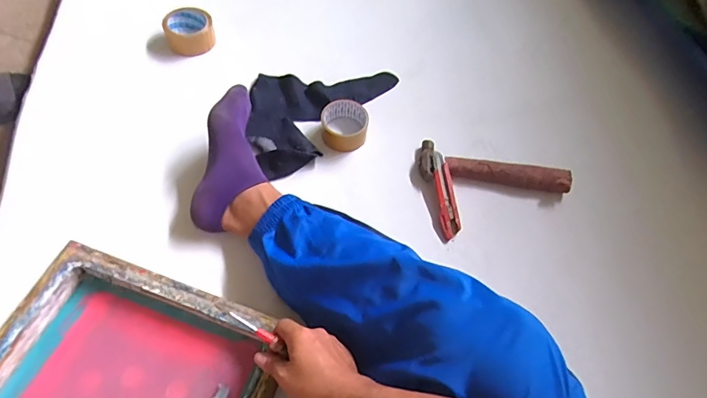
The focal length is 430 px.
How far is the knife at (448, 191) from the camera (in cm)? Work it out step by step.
Edge pixels: (436, 151), (453, 237)
Physical size parallel to the image plane ~ 15.0 cm
Size in pixels = sqrt((453 - 436)**2 + (237 - 151)**2) = 88 px
Depth = focal length * physical size / size in pixels = 430 * 15.0 / 88 = 73.3 cm
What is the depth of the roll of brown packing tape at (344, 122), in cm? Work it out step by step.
Edge pixels: (344, 99), (344, 152)
Physical size parallel to the image plane ~ 9.5 cm
Size in pixels = 152 - 99 = 53 px
Depth = focal length * physical size / size in pixels = 430 * 9.5 / 53 = 77.1 cm
